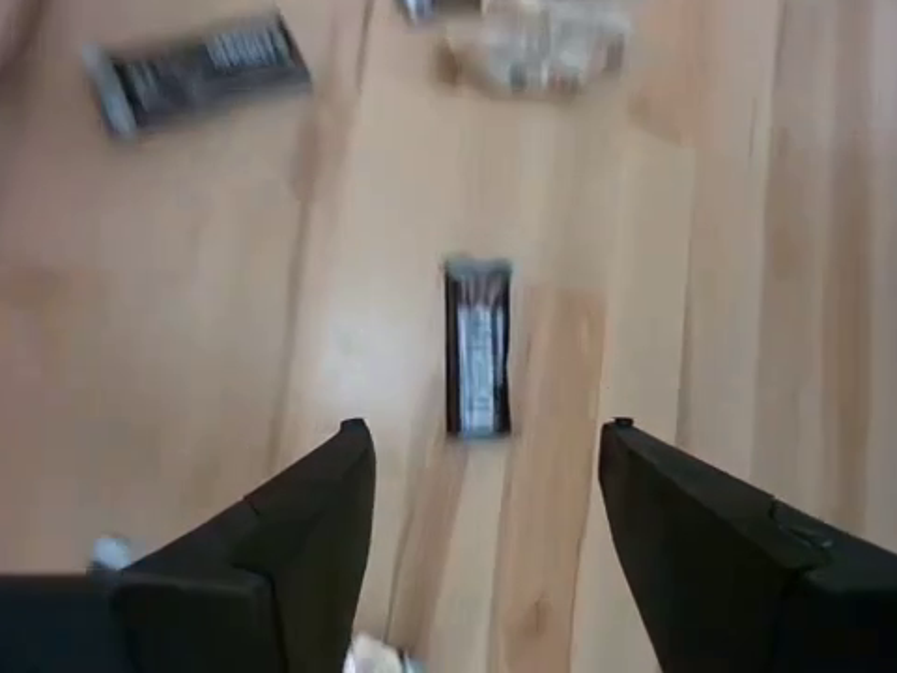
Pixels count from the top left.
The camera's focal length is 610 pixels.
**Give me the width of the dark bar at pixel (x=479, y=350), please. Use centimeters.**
roughly 2.9 cm

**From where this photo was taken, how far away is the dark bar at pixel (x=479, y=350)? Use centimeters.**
roughly 26.3 cm

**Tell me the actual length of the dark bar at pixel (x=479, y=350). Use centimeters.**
roughly 7.9 cm

